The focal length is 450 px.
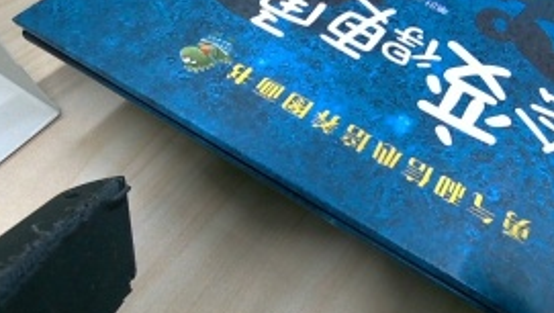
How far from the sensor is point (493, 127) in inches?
4.55

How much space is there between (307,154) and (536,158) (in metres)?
0.060

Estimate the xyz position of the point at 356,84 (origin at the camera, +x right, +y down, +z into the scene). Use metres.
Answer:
(0.022, -0.020, 0.121)

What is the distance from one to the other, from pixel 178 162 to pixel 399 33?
0.288 feet

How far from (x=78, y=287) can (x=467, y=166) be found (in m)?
0.086

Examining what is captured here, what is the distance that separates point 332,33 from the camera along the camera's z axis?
0.135 metres

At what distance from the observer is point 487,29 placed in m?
0.148

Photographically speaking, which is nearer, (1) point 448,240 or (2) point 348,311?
(1) point 448,240

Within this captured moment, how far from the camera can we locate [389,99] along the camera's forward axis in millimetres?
118

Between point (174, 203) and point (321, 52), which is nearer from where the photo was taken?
point (321, 52)

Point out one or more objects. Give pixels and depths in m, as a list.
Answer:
- blue book [448, 91]: 0.124 m

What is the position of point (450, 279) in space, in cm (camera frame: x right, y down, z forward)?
(3.6, 2.6, 9.0)

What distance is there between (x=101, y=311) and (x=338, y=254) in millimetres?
89

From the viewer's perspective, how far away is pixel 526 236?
0.095 meters

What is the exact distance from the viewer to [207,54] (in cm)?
12.2

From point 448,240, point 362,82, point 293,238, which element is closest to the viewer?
point 448,240

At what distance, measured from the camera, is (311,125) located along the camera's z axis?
4.26 inches

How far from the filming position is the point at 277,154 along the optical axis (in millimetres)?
102
